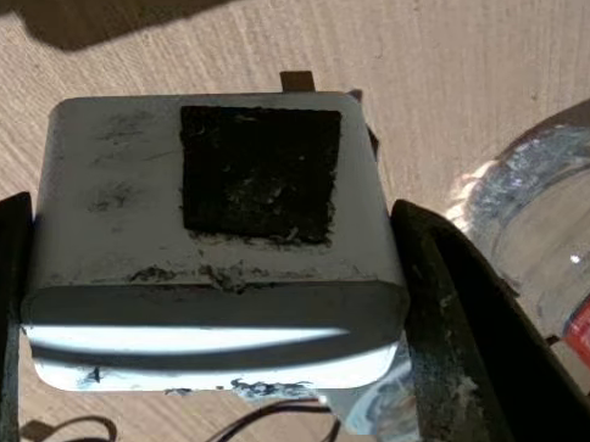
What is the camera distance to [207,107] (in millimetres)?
134

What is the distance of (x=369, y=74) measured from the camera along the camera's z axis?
0.24 meters

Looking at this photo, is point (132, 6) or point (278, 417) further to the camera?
point (278, 417)

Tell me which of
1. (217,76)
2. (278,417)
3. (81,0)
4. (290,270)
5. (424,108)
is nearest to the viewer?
(290,270)

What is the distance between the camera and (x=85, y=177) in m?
0.12

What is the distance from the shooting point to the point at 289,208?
0.12 meters

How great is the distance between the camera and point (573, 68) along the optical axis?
298 mm

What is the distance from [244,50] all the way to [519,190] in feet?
0.48

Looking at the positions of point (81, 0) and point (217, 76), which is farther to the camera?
point (217, 76)

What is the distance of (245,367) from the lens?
123 mm

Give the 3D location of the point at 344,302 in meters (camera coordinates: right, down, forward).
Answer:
(0.006, 0.012, 0.117)

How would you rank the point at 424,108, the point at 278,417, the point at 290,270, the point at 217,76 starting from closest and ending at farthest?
1. the point at 290,270
2. the point at 217,76
3. the point at 424,108
4. the point at 278,417

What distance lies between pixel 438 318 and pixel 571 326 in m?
0.20

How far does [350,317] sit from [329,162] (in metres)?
0.03

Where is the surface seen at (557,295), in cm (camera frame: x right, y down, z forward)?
(8.9, 2.6, 29.6)

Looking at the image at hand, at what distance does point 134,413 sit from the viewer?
0.993ft

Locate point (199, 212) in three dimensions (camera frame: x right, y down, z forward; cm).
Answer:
(-1.5, -0.1, 12.0)

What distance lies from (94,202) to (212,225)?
0.02m

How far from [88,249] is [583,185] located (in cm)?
22.3

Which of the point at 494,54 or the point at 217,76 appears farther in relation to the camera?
the point at 494,54

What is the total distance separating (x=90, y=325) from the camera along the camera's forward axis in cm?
11.2

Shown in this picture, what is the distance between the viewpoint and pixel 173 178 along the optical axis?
0.12 metres
